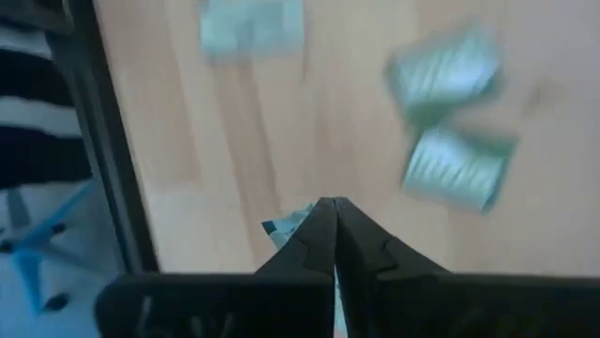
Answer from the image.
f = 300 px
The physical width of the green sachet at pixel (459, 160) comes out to 49 mm.
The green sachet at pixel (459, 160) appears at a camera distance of 160 mm.
